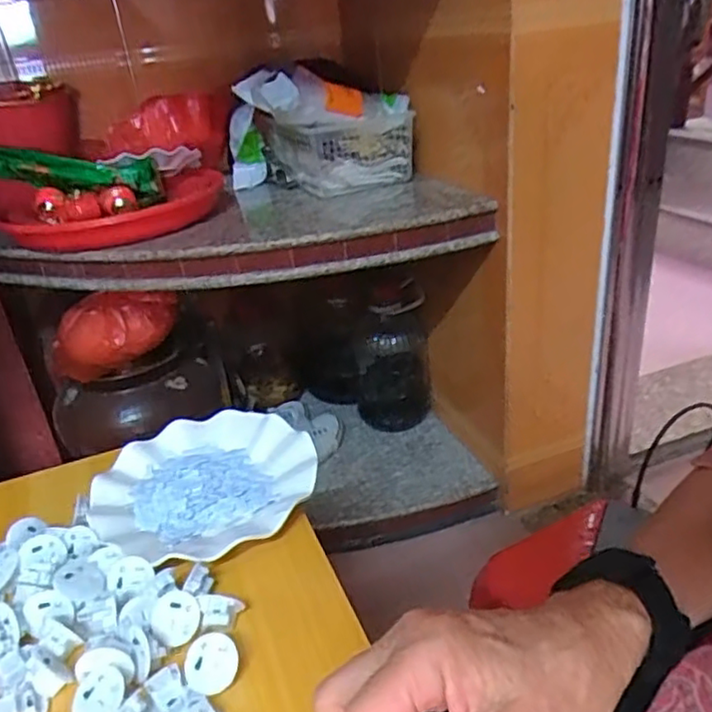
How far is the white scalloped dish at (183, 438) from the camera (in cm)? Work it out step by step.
Opposite edges: (95, 534), (312, 440)
True size ≈ 19.9 cm
Size in the image = √((312 − 95)² + (534 − 440)²) = 236 px
Focal length ≈ 640 px
Depth = focal length × true size ÷ size in the image = 640 × 19.9 ÷ 236 = 54.0 cm
